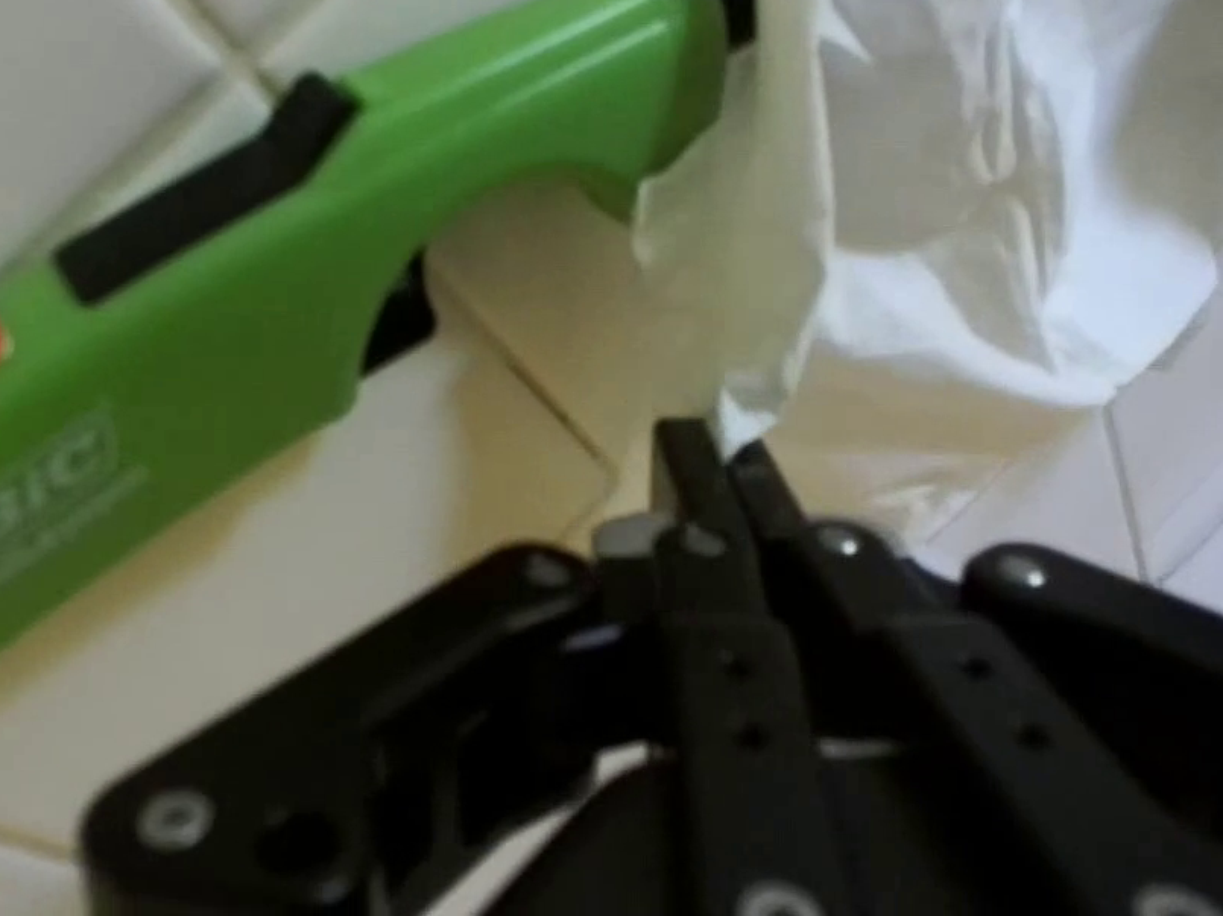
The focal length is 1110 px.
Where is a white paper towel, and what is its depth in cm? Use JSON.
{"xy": [991, 126], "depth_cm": 16.3}
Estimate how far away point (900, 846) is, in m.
0.085
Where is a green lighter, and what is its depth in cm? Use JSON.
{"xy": [172, 324], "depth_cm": 12.4}
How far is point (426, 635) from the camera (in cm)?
10.9
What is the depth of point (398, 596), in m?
0.199
